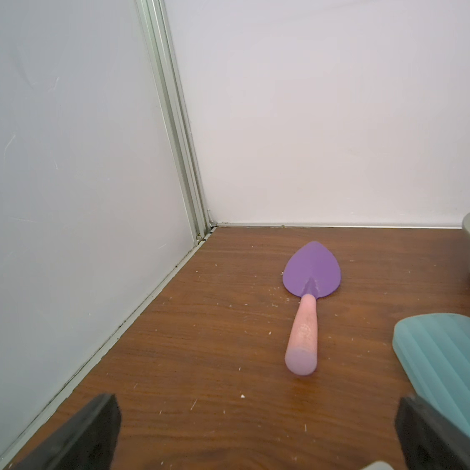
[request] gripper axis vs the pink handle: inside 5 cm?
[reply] Nope
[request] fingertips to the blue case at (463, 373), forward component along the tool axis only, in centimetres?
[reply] 8.8 cm or so.
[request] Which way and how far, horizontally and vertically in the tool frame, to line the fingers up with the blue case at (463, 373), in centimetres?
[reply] Shift 16.2 cm right and 10.2 cm down.
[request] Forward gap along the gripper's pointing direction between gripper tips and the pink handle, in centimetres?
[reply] 10.7 cm more.
